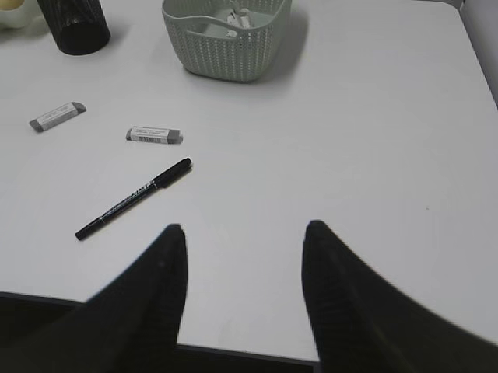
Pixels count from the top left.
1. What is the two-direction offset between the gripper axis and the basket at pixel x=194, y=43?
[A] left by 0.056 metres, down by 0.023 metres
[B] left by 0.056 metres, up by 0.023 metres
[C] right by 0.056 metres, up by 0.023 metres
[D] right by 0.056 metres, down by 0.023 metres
B
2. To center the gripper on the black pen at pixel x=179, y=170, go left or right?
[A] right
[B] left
B
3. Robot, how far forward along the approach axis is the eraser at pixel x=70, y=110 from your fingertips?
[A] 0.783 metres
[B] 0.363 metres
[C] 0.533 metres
B
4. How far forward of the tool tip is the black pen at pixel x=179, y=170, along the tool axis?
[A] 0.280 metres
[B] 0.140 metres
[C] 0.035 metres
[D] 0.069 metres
A
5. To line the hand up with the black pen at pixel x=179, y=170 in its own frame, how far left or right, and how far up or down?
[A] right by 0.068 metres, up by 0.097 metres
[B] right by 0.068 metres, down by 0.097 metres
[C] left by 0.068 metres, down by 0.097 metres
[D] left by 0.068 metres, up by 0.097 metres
C
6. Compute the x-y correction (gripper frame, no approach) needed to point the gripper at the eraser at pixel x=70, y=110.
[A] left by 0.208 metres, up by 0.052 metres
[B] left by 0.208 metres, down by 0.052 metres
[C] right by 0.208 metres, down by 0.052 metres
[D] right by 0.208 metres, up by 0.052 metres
B
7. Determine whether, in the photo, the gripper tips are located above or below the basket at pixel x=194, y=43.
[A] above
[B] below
B
